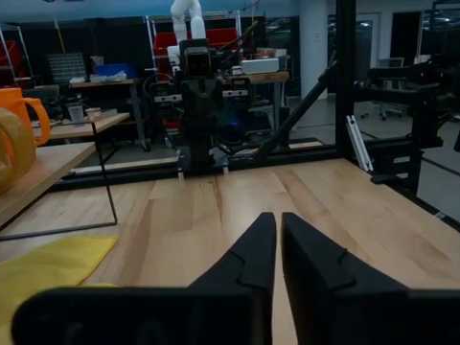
Query: How far laterally do the gripper fingers have to travel to be aligned with the orange mug seen at [8, 100] in meters? Format: JSON Positive means left.
Result: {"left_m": 0.313}
Query: How far is the yellow cloth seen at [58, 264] from the end of the gripper fingers in meters? Format: JSON
Result: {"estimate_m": 0.433}
Query: How far past the fingertips, in the pointing direction, is the orange mug seen at [8, 100] in meters? Format: JSON
Result: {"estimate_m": 0.288}
Query: Along the gripper frame's vertical axis, how far is the orange mug seen at [8, 100] from where the gripper points in meters? Format: JSON Positive means down.
Result: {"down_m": -0.015}
